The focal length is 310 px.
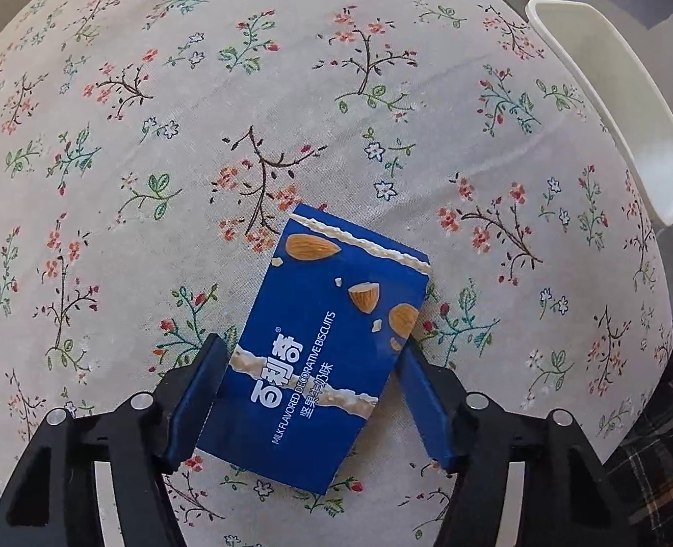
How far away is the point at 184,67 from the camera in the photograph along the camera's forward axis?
0.13 m

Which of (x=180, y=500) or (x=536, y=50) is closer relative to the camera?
(x=180, y=500)

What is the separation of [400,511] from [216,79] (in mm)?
233

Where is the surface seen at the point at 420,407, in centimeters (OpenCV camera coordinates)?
(2.7, 4.2, 9.1)

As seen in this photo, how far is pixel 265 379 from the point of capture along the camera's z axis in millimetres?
106

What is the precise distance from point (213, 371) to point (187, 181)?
0.270 feet

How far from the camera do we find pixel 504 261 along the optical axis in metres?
0.13

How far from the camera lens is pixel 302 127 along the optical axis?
128 millimetres

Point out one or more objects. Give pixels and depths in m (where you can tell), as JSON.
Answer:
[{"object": "flowered tablecloth", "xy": [159, 158], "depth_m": 0.123}, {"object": "plaid garment", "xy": [658, 413]}, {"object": "blue biscuit box", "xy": [327, 347], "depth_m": 0.107}]

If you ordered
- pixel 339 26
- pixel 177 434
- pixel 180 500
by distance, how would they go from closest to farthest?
pixel 177 434 → pixel 180 500 → pixel 339 26

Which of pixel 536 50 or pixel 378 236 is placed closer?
pixel 378 236

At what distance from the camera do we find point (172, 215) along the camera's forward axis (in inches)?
4.80

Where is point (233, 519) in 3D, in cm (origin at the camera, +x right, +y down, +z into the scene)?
(-4.7, 12.3, 11.4)

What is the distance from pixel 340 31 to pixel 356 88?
44 millimetres

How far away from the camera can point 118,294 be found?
118 millimetres

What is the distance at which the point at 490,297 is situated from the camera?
5.13 inches

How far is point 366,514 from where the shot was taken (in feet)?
0.39

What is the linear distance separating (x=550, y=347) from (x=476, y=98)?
5.32 inches
